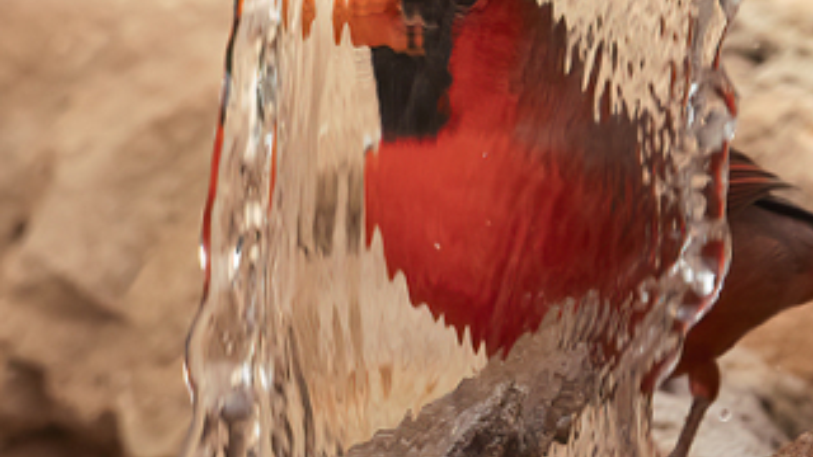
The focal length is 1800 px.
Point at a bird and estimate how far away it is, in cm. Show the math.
Location: (557, 168)
Endpoints: (334, 16), (781, 311)
Size in pixels = √((781 - 334)² + (311 - 16)²) = 536 px
Real size ≈ 14.5 cm
Distance from the camera = focal length · real size / size in pixels = 1800 · 14.5 / 536 = 48.7 cm
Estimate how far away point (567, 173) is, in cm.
48.1
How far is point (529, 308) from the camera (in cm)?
48.4
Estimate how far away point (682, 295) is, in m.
0.49
